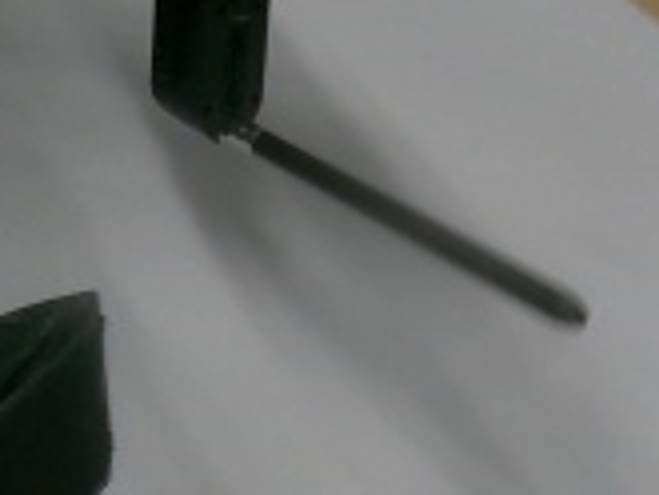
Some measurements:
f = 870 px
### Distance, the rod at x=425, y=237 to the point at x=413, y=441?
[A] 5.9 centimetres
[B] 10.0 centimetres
[B] 10.0 centimetres

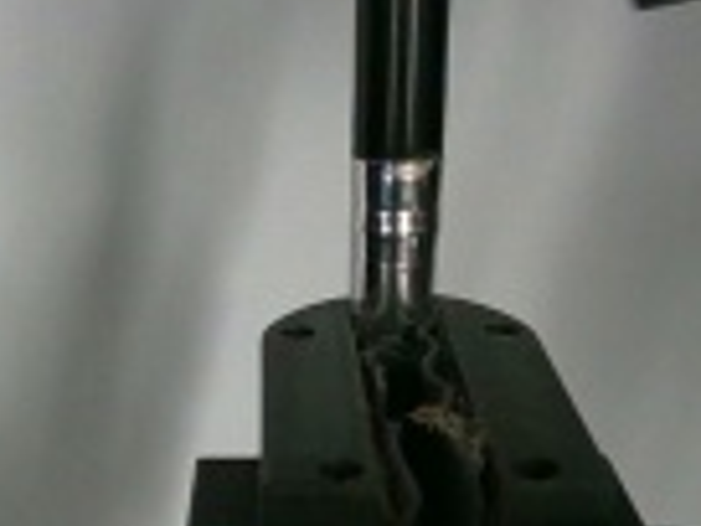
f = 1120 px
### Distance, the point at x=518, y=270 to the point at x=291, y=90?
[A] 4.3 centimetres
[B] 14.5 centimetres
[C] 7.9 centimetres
[A] 4.3 centimetres

